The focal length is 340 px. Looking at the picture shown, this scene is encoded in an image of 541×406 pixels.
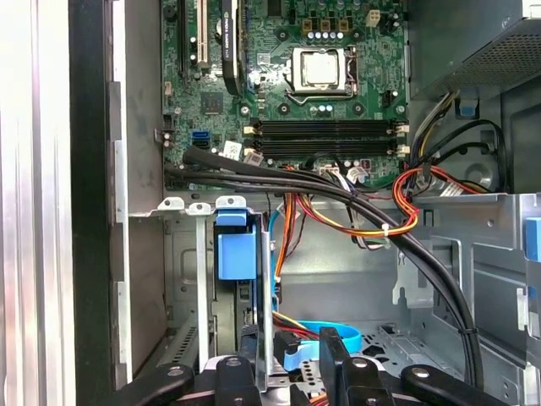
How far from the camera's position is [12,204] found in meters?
0.341

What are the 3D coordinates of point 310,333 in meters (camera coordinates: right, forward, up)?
(0.027, 0.230, -0.087)

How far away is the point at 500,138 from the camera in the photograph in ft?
1.048

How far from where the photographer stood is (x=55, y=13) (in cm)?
34.3

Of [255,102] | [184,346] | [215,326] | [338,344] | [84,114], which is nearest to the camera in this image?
[338,344]

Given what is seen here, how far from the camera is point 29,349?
343 millimetres

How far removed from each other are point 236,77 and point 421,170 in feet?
0.659

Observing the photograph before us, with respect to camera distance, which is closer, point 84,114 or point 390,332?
point 84,114

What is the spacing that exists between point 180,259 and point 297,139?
170 mm

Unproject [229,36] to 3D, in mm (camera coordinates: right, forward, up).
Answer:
(-33, 264, 135)

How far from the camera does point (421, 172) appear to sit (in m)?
0.332

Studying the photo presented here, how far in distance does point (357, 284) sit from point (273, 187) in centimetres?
16.1

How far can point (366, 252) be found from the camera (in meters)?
0.356

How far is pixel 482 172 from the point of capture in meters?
0.352

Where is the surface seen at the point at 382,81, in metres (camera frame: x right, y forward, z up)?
(0.114, 0.339, 0.128)

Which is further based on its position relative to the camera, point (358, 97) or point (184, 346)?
point (358, 97)

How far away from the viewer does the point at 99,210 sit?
173 mm

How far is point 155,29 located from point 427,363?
0.385 meters

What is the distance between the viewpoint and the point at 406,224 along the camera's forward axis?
258 mm

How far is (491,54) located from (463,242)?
0.142 m

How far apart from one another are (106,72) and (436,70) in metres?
0.271

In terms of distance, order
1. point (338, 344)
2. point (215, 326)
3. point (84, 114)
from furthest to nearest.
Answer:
point (215, 326) → point (84, 114) → point (338, 344)

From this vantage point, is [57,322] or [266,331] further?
[57,322]
